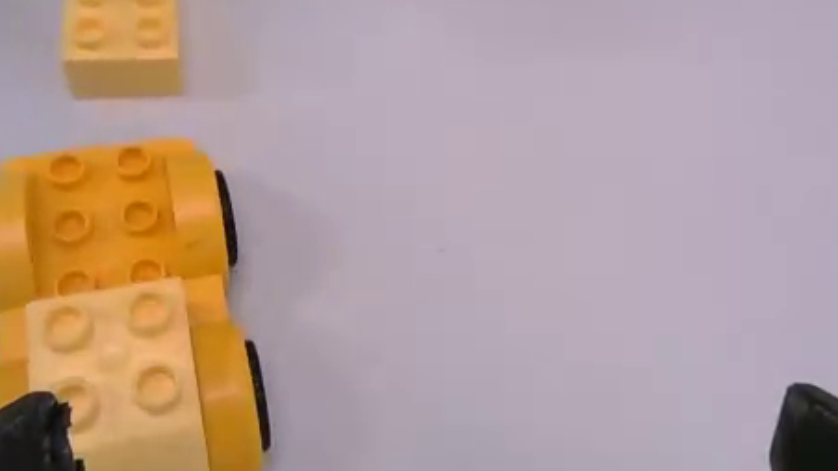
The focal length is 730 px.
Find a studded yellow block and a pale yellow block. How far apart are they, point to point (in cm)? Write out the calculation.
Studded yellow block: at (121, 36), depth ≈ 21.3 cm
Pale yellow block: at (112, 351), depth ≈ 15.0 cm
Offset in the image plane ≈ 8.0 cm
Depth offset = 21.3 − 15.0 = 6.3 cm
Total distance = √(offset in the image plane² + depth offset²) = √(8.0² + 6.3²) = 10.2 cm
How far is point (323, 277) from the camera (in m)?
0.211
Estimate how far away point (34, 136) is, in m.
0.212
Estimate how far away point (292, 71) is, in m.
0.245
